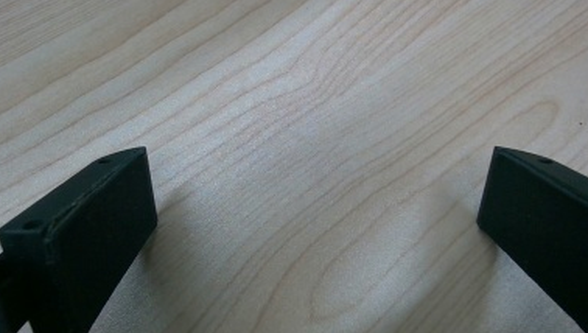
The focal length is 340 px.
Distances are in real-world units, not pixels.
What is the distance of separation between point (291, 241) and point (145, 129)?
41mm

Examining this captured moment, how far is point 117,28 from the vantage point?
0.282 ft

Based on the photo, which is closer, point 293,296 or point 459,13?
point 293,296

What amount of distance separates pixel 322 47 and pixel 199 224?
52mm

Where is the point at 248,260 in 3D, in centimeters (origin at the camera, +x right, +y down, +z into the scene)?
(-0.9, 1.8, 6.6)

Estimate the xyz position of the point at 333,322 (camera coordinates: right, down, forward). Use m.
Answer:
(0.007, 0.029, 0.062)

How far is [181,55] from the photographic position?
0.273 feet

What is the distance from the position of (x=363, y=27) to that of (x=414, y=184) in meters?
0.044

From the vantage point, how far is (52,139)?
0.242 ft

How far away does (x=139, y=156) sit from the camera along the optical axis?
55 mm

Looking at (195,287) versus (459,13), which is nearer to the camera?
(195,287)

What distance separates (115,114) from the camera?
0.076 meters

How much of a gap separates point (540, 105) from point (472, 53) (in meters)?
0.020

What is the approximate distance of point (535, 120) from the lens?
79 millimetres

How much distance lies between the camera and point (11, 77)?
80 millimetres

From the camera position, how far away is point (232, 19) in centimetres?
8.8

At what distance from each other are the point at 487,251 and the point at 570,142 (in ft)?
0.113

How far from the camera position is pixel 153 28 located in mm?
86

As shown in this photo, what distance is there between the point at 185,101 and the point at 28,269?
0.048 meters

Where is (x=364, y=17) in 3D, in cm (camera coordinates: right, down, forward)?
(1.9, -4.0, 8.9)

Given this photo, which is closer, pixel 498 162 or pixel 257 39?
pixel 498 162
